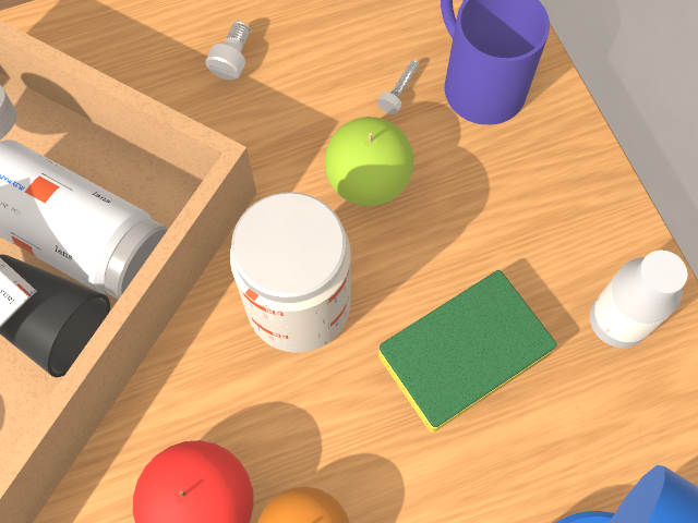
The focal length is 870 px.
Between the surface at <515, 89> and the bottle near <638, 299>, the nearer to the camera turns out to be the bottle near <638, 299>.
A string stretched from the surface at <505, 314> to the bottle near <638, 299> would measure 10 centimeters.
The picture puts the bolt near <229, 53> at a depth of 71 centimeters.
